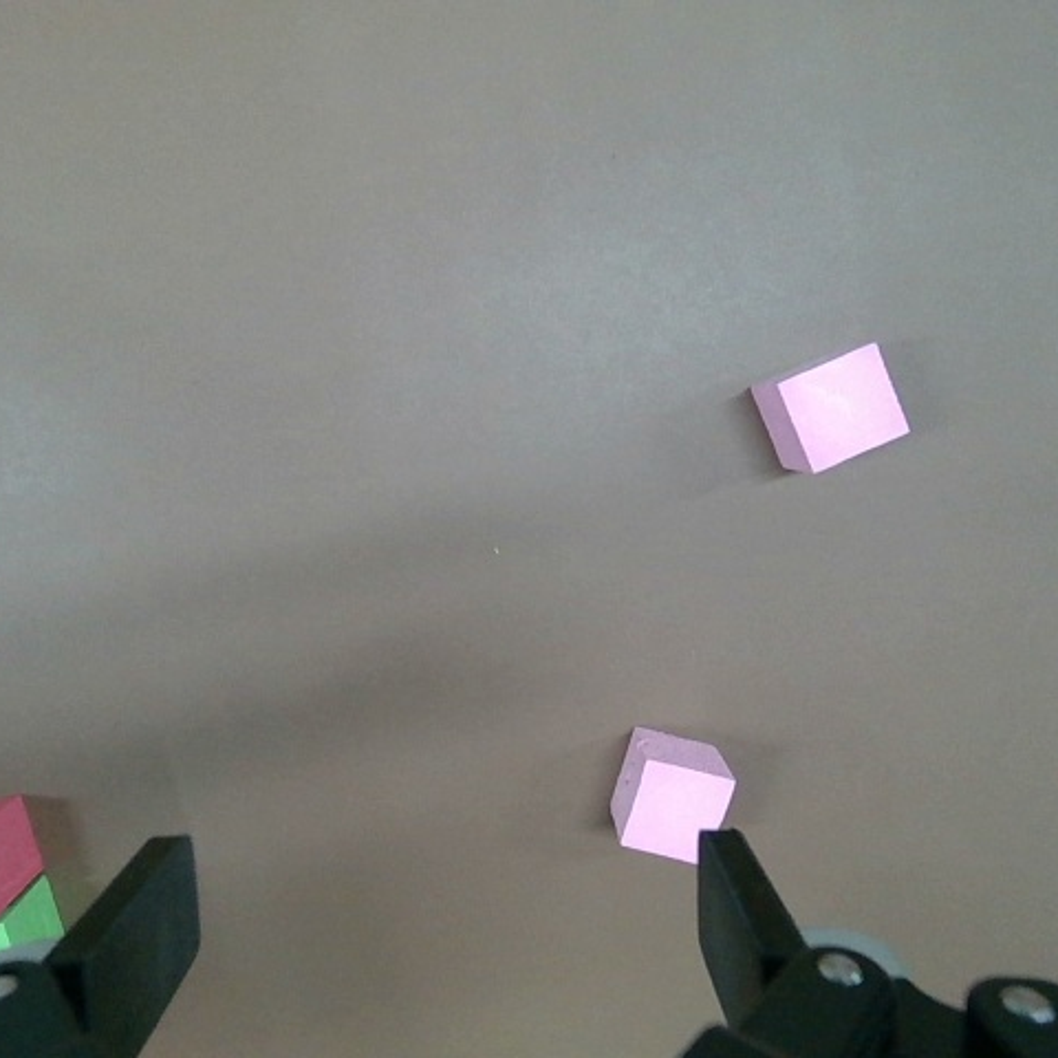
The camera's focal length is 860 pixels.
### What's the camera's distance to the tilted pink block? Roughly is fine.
The tilted pink block is at a depth of 21 inches.

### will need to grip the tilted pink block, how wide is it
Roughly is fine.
For the tilted pink block, the width is 3 inches.

